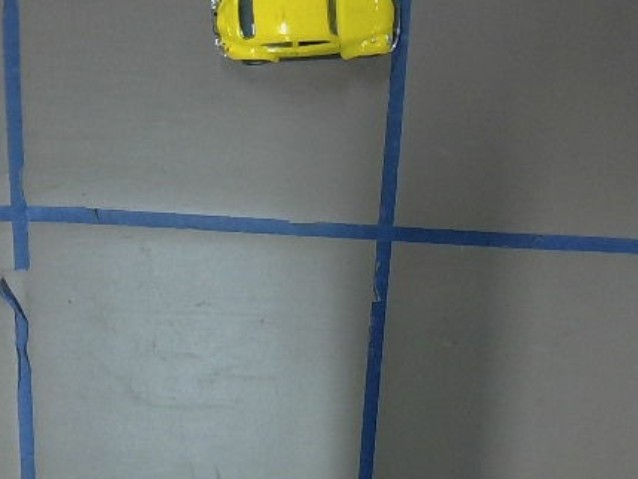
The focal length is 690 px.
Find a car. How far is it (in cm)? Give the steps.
Position in the image: (286, 17)
Opposite edges: (212, 23), (399, 12)
Apparent size = sqrt((399 - 212)^2 + (23 - 12)^2) = 187 px
Physical size ≈ 11.3 cm
Distance = focal length * physical size / apparent size = 690 * 11.3 / 187 = 41.7 cm
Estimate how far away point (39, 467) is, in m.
0.494
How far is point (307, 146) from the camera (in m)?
0.446
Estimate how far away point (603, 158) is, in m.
0.448
